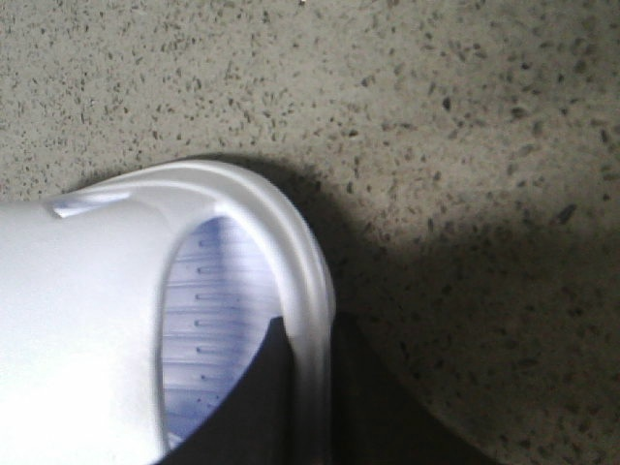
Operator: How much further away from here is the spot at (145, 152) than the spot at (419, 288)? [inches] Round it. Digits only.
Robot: 2
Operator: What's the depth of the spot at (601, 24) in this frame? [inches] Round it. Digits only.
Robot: 4
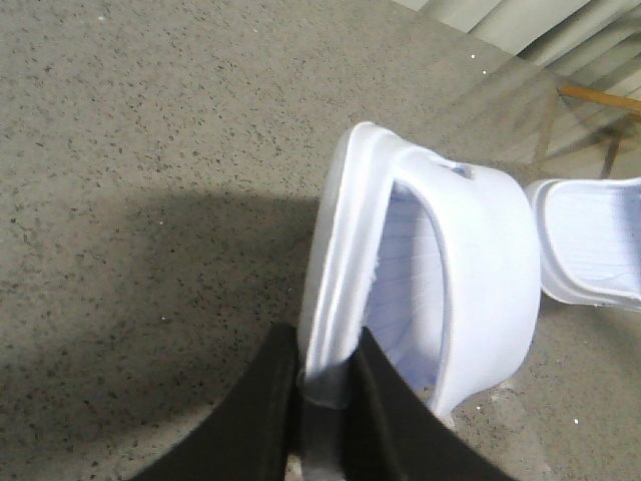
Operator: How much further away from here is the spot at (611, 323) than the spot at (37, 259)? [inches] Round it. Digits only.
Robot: 15
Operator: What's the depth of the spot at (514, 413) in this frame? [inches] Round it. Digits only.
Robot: 15
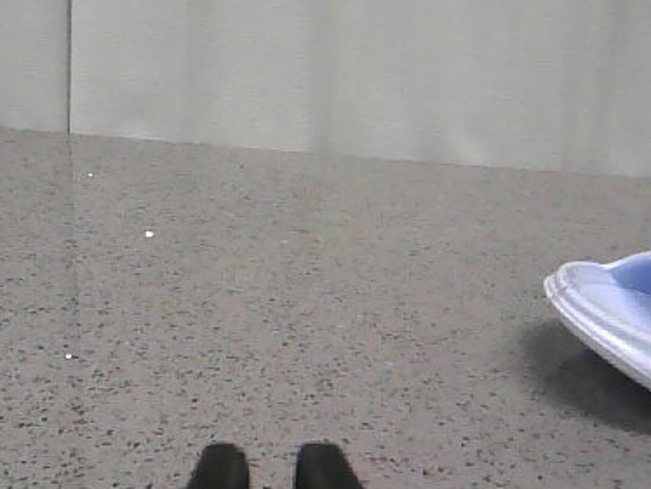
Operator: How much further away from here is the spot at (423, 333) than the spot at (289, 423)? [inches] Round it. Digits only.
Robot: 3
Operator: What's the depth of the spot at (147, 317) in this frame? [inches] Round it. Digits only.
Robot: 14
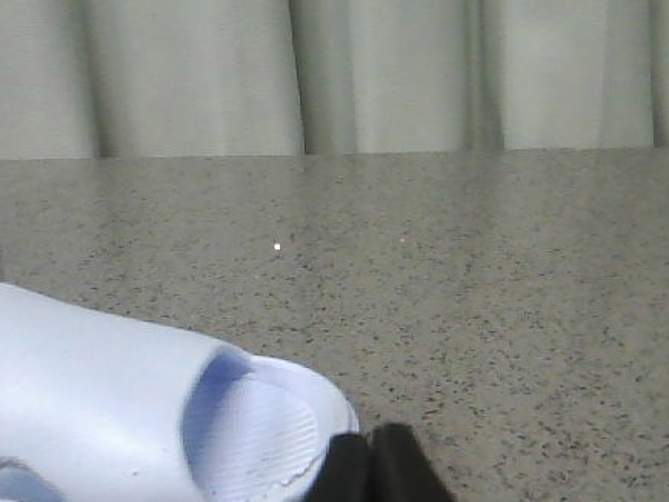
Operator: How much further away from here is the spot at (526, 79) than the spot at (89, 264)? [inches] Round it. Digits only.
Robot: 7
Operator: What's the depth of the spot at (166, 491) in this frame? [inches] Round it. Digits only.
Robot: 8
